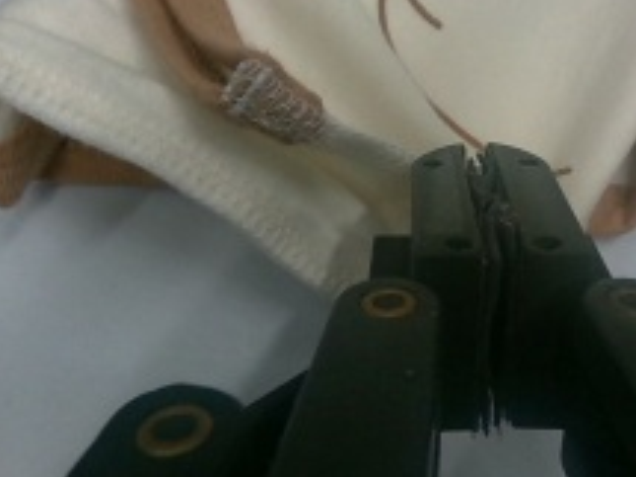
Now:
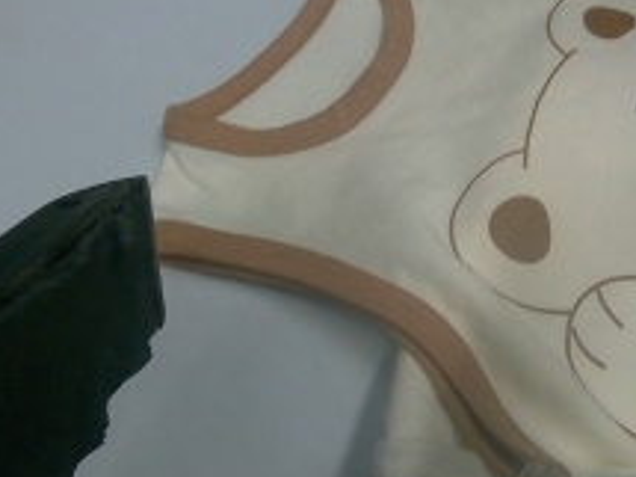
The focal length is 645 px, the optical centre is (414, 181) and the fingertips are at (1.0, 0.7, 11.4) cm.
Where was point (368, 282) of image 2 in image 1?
out of view
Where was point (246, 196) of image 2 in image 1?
out of view
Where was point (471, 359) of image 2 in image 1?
out of view
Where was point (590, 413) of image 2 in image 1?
[391, 81]
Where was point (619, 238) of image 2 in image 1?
out of view
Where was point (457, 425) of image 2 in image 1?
[148, 40]
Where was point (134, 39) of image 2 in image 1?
out of view
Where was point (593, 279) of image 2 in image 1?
out of view
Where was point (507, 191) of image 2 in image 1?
out of view
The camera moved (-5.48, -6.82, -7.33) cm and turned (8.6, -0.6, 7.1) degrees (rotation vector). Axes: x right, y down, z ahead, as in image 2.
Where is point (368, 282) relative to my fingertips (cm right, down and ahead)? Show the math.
In image 1: out of view, so can't triangulate
Depth by eye: about 19.9 cm
Right of the camera = (x - centre x) * depth / focal length = (368 - 414) * 19.9 / 645 = -1.4 cm
Down from the camera = (y - centre y) * depth / focal length = (282 - 181) * 19.9 / 645 = 3.1 cm
Offset = (right, down, depth) - fingertips = (-1.4, 3.1, 19.9) - (1.0, 0.7, 11.4) = (-2.4, 2.4, 8.5) cm
Between the fingers? no
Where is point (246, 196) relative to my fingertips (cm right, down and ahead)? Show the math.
In image 1: out of view, so can't triangulate
Depth by eye: about 22.8 cm
Right of the camera = (x - centre x) * depth / focal length = (246 - 414) * 22.8 / 645 = -5.9 cm
Down from the camera = (y - centre y) * depth / focal length = (196 - 181) * 22.8 / 645 = 0.5 cm
Offset = (right, down, depth) - fingertips = (-5.9, 0.5, 22.8) - (1.0, 0.7, 11.4) = (-6.9, -0.2, 11.4) cm
Between the fingers? no
